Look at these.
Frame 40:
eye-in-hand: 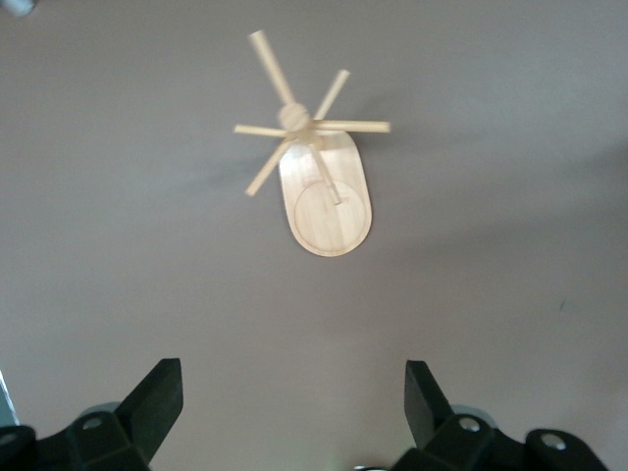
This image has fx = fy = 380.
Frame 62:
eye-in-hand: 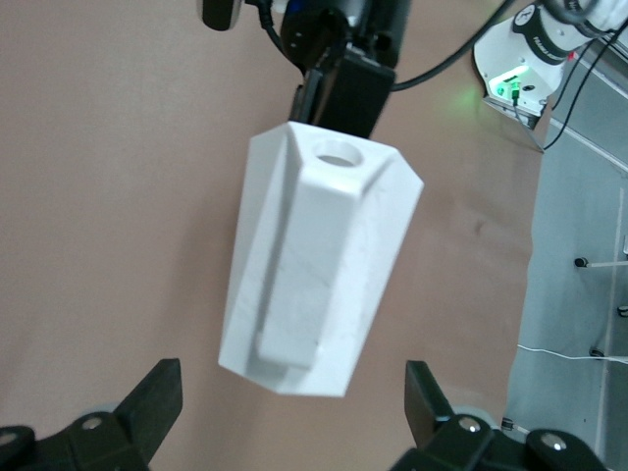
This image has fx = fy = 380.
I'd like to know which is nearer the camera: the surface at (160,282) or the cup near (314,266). The cup near (314,266).
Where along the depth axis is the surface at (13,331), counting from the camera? About 0.450 m.
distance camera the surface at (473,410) About 0.722 m.
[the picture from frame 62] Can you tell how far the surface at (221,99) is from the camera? About 0.577 m.
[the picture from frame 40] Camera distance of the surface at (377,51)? About 0.592 m.
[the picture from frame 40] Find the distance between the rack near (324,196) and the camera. About 0.625 m.
